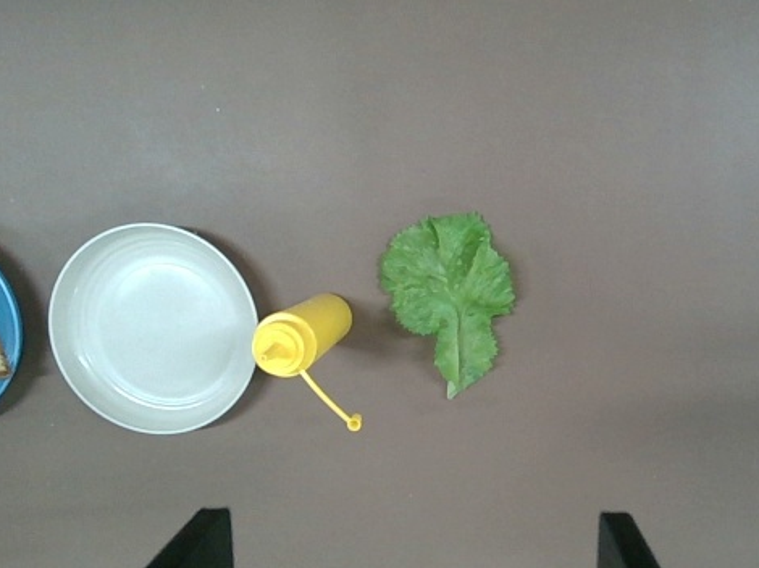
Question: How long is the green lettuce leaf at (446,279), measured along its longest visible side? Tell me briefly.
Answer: It's 5.9 inches long.

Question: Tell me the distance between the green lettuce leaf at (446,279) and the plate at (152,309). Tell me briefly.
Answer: My estimate is 11.1 inches.

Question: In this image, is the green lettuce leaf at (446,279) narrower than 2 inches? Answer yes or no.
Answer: No

